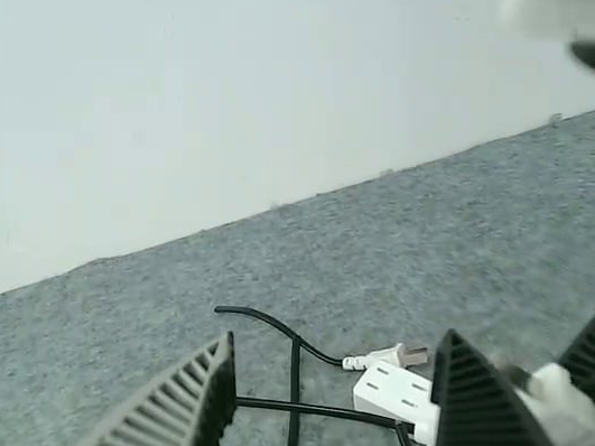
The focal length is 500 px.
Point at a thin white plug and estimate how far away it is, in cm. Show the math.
Position in the image: (403, 356)
Edges: (343, 358), (428, 354)
Span in pixels = √((428 − 343)² + (358 − 354)²) = 85 px
True span ≈ 5.3 cm
Distance from the camera = focal length × true span / span in pixels = 500 × 5.3 / 85 = 31.2 cm
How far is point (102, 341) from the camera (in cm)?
39.7
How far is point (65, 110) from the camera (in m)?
0.41
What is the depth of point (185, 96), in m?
0.42
